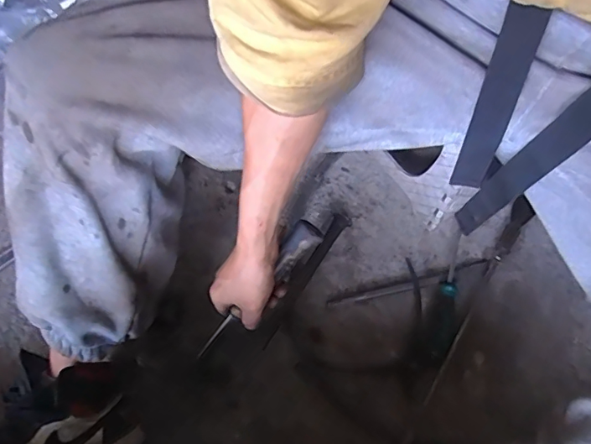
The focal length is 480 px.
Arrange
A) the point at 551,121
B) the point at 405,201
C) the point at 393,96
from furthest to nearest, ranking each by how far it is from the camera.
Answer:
the point at 405,201, the point at 393,96, the point at 551,121

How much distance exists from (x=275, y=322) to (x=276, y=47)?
414 millimetres

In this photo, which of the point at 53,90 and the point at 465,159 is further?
the point at 465,159

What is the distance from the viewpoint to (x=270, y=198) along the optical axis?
1.552ft

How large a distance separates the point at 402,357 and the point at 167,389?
34.4 centimetres

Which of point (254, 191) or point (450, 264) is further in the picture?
point (450, 264)

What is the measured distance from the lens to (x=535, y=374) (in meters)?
0.67

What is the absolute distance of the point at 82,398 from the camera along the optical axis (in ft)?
1.84

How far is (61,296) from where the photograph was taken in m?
0.51

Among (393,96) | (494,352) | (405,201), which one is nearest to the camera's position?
(393,96)

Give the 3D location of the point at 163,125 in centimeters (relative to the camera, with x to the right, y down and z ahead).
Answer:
(-12.1, -8.6, 45.5)

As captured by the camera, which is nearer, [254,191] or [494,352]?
[254,191]

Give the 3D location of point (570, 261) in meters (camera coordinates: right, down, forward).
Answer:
(0.285, 0.042, 0.489)

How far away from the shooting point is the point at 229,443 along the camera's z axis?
0.64 m

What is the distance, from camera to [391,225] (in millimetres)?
759

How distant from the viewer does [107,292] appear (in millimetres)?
530

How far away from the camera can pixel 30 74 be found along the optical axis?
1.402 ft

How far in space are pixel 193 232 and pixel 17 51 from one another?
0.37 meters

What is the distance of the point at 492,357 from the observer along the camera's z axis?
679 mm

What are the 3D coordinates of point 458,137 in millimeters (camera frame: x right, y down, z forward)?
(154, -77, 460)

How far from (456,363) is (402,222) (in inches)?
9.12

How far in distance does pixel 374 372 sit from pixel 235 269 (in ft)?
0.96

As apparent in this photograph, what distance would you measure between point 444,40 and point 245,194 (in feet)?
0.73
